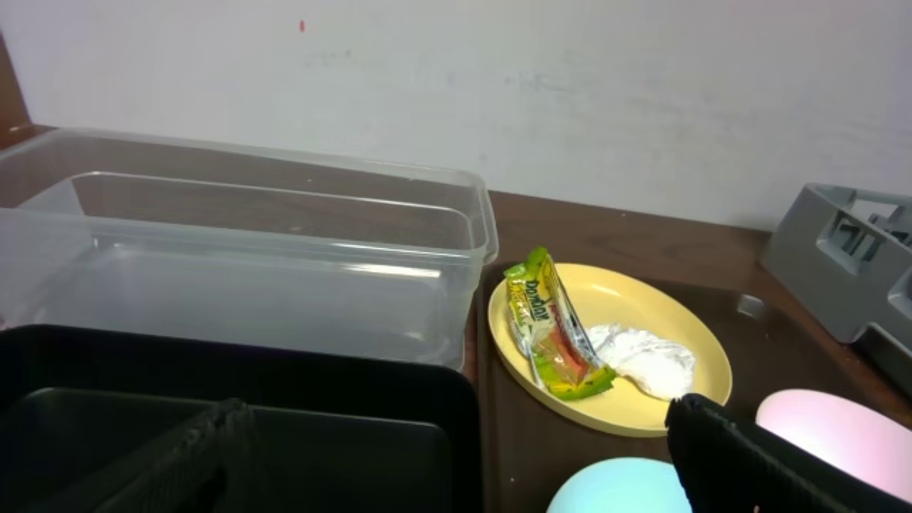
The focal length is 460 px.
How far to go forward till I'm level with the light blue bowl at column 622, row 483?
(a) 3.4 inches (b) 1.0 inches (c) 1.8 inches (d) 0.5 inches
a
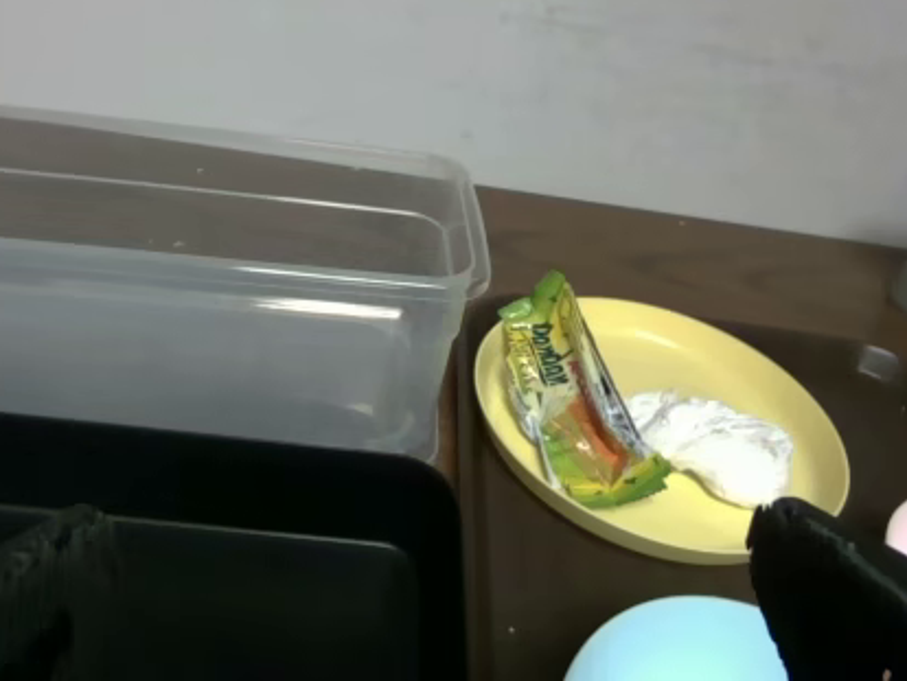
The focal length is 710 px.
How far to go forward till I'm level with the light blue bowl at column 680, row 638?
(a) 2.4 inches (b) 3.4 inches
b
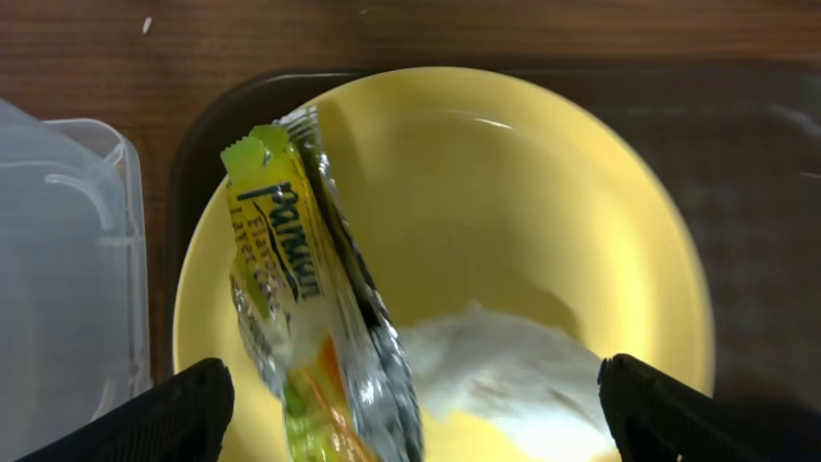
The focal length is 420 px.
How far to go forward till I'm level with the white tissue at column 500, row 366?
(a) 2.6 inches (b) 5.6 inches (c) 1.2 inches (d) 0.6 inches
c
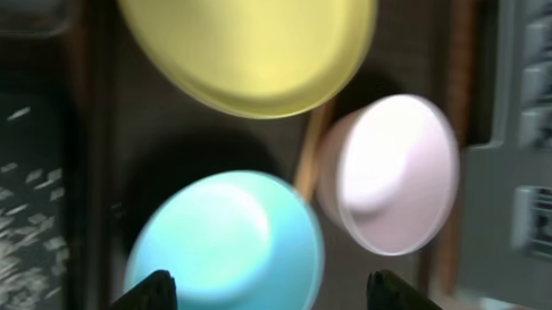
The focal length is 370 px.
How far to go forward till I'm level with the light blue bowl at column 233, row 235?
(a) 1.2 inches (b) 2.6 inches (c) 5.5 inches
c
